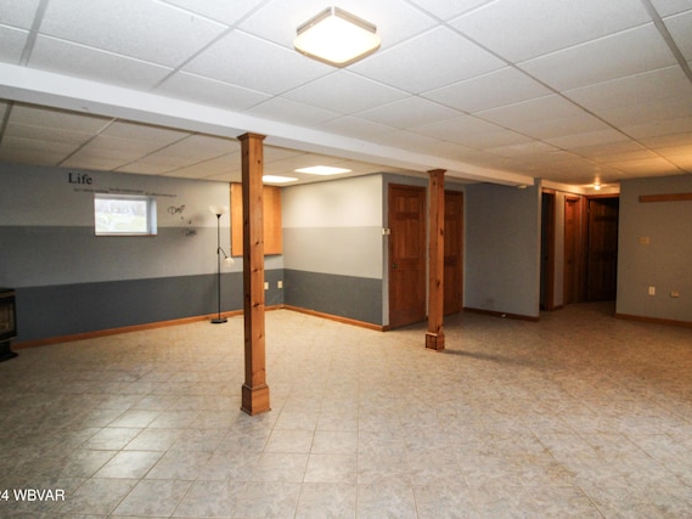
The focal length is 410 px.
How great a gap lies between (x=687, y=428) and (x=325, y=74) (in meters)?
3.75

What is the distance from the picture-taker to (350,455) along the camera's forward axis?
2.80 meters

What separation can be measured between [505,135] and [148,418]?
4018 mm

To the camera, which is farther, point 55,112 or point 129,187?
point 129,187

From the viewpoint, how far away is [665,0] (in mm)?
1609

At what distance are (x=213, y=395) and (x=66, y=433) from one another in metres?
1.14

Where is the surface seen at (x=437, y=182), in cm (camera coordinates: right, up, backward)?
(116, 97, -512)

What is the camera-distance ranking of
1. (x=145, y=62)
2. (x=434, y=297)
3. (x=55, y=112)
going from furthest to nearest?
(x=434, y=297), (x=55, y=112), (x=145, y=62)

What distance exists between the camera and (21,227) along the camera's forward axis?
5413 millimetres

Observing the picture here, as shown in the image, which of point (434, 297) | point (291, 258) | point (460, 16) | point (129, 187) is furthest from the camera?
point (291, 258)

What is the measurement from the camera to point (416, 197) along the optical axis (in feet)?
21.8

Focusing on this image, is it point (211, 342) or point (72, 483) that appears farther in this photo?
point (211, 342)

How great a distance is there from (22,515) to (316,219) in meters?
5.55

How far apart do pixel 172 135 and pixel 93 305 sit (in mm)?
3518

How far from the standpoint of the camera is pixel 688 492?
7.76 ft

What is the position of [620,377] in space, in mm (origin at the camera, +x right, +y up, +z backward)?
(2880, -1236, -4190)

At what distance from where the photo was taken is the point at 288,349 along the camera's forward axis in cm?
532

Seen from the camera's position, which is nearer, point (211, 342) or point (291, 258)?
point (211, 342)

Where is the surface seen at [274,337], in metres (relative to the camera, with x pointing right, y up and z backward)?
(-1.05, -1.14, -5.95)

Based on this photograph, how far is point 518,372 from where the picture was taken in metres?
4.37

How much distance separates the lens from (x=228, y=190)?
725cm

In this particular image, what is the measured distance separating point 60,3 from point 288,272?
641 cm

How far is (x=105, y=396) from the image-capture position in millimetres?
3858
